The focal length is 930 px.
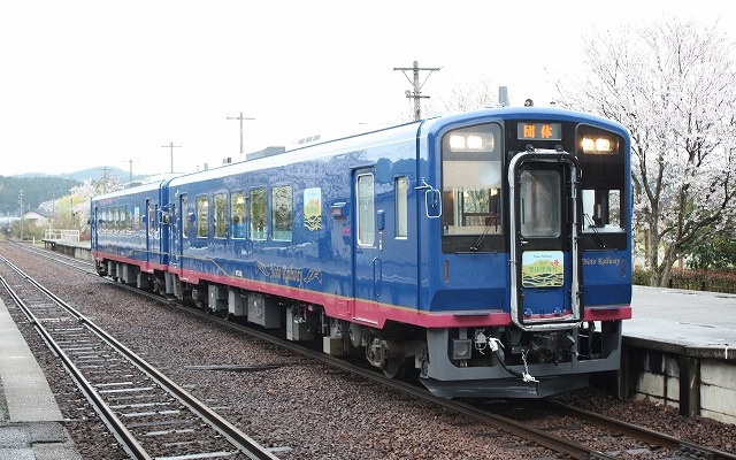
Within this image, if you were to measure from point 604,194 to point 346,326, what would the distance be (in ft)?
12.3

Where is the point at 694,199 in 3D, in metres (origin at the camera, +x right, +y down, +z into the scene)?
(9.21, -0.86, 26.19)

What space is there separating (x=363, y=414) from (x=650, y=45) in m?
21.6

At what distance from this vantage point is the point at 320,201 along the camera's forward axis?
11.7m

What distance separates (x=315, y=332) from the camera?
14.5 metres

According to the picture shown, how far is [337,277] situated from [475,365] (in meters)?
2.51

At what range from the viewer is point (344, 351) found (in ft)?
39.7

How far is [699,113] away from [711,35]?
277 cm

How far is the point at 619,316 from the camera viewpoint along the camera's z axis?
9.46 meters

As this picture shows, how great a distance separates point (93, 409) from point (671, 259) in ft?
64.2

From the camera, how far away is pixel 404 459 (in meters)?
7.54

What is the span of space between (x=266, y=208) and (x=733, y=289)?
1460 centimetres

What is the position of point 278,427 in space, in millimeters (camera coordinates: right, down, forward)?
(-852, 1885, 8859)

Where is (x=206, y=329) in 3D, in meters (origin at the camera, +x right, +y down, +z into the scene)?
(-2.97, 1.83, 17.05)

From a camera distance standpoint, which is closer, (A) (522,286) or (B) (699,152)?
(A) (522,286)

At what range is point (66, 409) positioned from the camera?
386 inches

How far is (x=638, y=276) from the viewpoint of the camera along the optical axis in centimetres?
2656

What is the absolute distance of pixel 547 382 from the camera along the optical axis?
362 inches

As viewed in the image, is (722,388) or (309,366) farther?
(309,366)

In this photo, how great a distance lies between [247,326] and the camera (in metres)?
17.4

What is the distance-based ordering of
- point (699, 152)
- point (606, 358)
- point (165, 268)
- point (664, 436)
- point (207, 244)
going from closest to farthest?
point (664, 436), point (606, 358), point (207, 244), point (165, 268), point (699, 152)

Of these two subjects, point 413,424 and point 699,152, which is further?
point 699,152

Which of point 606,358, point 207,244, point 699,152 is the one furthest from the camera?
point 699,152
